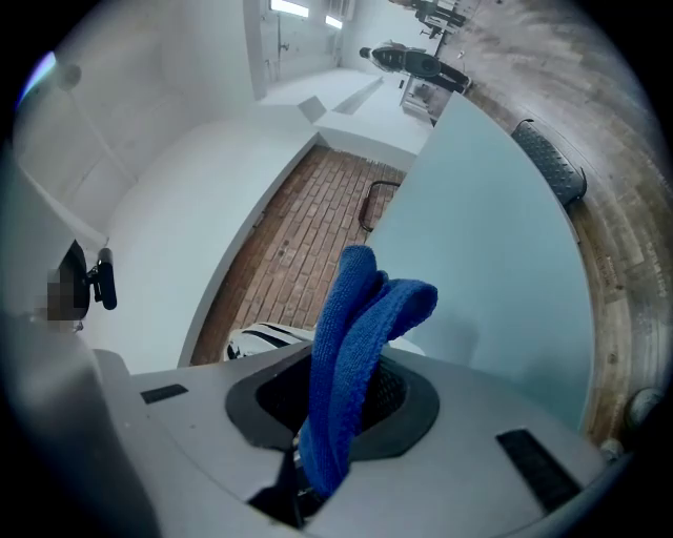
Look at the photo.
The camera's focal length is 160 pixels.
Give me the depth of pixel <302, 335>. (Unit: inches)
Roughly 22 in.
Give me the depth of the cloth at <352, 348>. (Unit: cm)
About 8 cm from the camera.
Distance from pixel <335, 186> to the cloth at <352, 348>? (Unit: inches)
They're about 48 in apart.
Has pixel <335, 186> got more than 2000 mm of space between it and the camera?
no
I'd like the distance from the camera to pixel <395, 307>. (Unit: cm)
Estimated at 8 cm.
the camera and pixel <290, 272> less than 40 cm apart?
no
